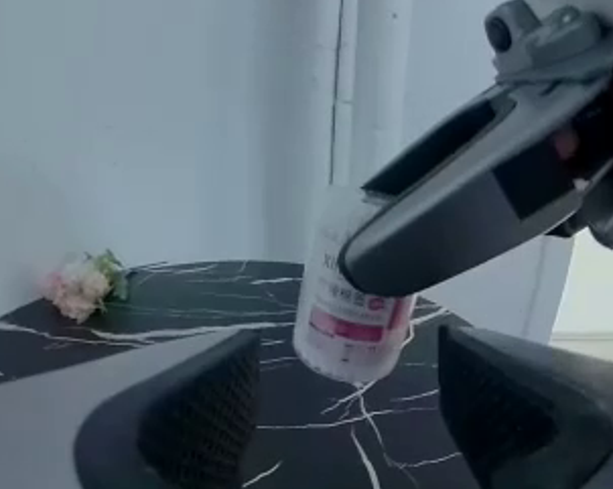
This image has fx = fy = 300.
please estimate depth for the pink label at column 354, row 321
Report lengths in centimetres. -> Close to 13.2 cm.
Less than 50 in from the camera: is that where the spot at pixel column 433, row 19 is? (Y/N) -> Y
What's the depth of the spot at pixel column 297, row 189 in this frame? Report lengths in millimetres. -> It's about 1162 mm away.
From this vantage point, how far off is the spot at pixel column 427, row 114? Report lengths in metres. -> It's 0.927 m away.
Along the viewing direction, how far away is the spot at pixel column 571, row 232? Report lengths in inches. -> Roughly 5.4 in.
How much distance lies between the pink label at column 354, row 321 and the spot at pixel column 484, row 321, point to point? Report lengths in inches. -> It's about 48.7 in.
